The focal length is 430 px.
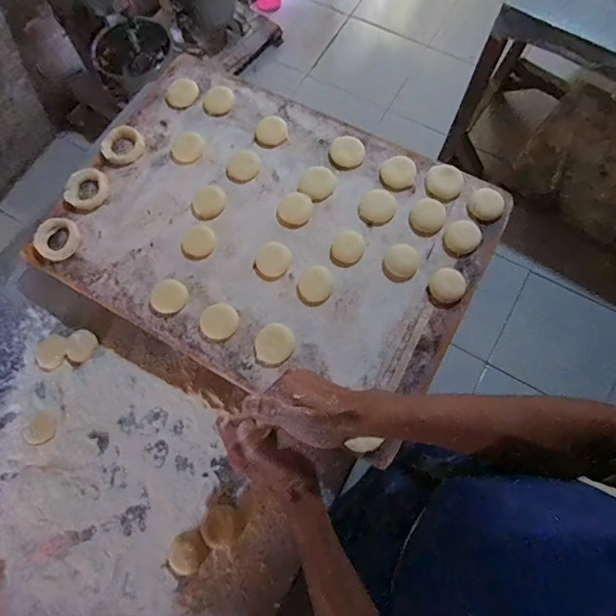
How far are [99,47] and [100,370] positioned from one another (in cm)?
136.3

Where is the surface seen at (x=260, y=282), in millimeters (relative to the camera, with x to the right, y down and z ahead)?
(-65, -35, 594)

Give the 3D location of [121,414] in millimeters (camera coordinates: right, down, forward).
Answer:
(-257, 147, 598)

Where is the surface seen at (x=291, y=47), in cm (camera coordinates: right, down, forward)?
(-7.4, -116.3, 193.3)

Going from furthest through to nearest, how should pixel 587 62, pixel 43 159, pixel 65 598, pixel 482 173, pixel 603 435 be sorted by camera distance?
1. pixel 43 159
2. pixel 482 173
3. pixel 587 62
4. pixel 65 598
5. pixel 603 435

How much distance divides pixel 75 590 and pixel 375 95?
192.4 cm

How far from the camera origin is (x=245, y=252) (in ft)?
1.99

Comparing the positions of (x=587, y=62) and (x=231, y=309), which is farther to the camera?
(x=587, y=62)

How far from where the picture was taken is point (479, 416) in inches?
16.01

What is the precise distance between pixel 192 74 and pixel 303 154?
9.53 inches

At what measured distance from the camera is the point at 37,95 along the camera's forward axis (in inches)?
65.14

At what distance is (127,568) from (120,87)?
156.7 centimetres

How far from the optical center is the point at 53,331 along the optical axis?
640 mm

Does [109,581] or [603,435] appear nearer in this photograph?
[603,435]

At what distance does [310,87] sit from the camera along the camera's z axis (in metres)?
1.98

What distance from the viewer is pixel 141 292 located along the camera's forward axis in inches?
23.46

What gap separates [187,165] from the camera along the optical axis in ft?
2.13

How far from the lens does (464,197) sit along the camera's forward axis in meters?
0.61

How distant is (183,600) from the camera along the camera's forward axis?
20.84 inches

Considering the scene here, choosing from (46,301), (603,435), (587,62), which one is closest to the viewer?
(603,435)

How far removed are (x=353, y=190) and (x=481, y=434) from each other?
0.37m

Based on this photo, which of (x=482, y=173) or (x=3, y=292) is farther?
(x=482, y=173)

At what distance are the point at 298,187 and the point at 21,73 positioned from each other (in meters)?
1.56
